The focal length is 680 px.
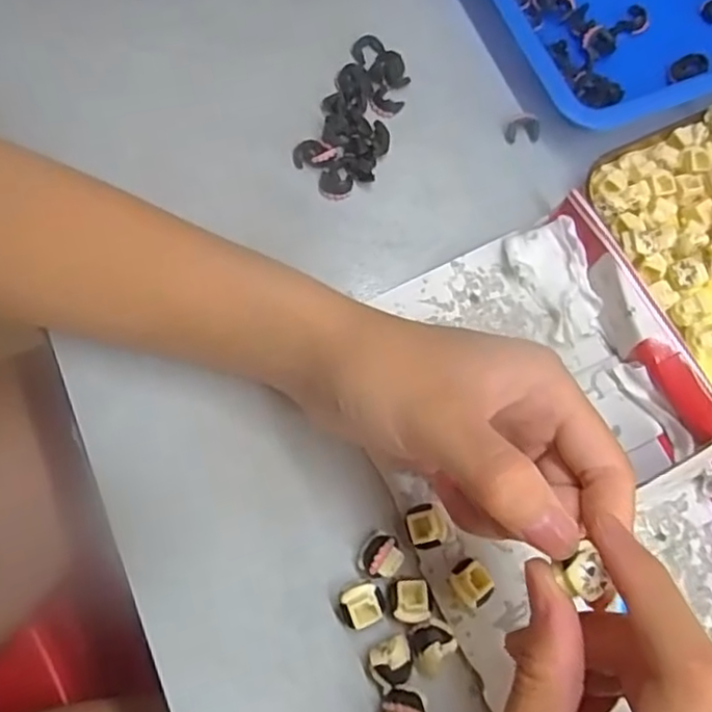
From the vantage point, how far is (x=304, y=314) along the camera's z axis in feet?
0.76

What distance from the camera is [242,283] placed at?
23.7 centimetres

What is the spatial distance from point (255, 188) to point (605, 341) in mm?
175

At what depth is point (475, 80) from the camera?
32.8cm

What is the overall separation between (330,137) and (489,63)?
0.10m

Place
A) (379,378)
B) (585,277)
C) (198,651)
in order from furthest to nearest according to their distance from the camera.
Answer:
(585,277), (198,651), (379,378)

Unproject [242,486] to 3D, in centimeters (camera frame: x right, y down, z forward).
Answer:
(-4.5, 5.1, 28.0)

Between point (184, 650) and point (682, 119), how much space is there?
31.6 cm

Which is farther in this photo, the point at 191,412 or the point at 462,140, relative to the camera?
the point at 462,140

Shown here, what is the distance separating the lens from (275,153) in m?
0.32

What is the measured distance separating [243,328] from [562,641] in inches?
5.44

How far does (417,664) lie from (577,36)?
0.30 m

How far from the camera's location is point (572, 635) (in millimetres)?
188

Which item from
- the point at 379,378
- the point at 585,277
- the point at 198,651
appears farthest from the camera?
the point at 585,277

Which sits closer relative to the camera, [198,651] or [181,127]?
[198,651]

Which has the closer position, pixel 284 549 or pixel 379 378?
pixel 379 378

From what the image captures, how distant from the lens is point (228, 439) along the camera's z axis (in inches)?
11.19

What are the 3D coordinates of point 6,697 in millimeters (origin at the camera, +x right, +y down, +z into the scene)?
(-213, 206, 443)

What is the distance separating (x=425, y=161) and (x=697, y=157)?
128 millimetres

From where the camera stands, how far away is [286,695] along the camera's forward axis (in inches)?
10.35

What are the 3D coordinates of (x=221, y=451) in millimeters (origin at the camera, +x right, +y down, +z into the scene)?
(-54, 38, 283)

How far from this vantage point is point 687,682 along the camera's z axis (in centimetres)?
15.9

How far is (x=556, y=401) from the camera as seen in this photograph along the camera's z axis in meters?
0.22
